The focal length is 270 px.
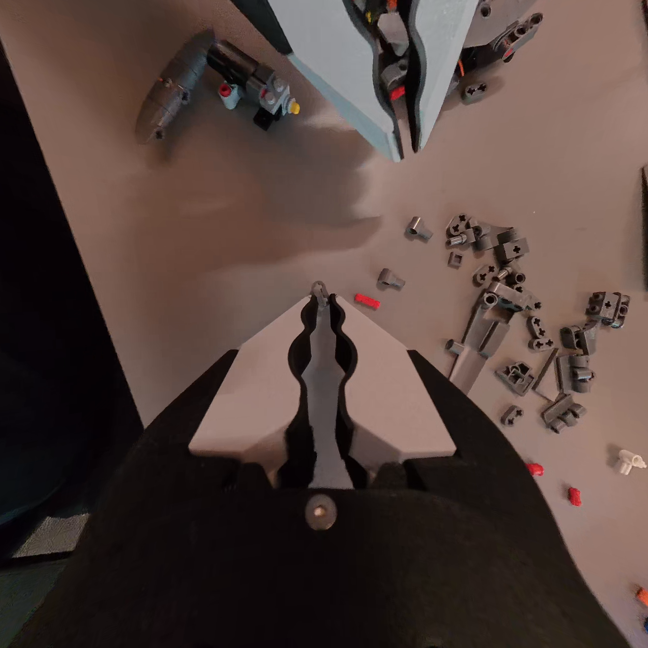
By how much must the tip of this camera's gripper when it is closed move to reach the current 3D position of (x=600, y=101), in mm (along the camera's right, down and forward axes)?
(184, -133, 29)

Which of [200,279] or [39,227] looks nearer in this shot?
[200,279]

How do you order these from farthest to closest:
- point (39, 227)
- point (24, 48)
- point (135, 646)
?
point (39, 227)
point (24, 48)
point (135, 646)

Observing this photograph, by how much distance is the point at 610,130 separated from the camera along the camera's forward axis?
0.598 ft

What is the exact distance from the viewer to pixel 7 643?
0.839 feet

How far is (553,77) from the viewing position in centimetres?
17.7

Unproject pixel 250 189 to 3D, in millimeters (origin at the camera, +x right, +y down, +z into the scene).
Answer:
(-42, -77, 157)

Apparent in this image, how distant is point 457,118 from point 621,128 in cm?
11.8

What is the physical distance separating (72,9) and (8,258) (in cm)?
16.2

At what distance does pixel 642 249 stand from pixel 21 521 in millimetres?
583

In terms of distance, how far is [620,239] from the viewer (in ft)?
0.607

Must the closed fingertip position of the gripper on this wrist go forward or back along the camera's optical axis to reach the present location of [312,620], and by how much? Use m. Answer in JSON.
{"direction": "back", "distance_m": 0.114}

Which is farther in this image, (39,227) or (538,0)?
(39,227)

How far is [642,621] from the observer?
7.51 inches

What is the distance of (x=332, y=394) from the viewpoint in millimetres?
165

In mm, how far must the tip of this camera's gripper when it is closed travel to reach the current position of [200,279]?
72

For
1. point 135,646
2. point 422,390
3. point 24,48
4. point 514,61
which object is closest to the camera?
point 135,646

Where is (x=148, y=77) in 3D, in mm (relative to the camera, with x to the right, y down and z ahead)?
(-96, -135, 149)

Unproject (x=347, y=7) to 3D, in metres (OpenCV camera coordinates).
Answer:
(0.007, -0.091, 0.078)

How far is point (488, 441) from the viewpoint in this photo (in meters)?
0.066

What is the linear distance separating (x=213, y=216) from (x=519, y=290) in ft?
0.628

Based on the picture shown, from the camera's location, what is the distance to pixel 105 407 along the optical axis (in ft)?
0.842

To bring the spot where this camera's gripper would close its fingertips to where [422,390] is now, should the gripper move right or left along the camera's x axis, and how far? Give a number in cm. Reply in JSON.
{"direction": "right", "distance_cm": 2.8}

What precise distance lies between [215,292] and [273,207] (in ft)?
0.196

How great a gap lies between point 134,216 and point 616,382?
32.3cm

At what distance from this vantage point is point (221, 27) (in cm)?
15.3

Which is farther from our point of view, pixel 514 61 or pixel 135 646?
pixel 514 61
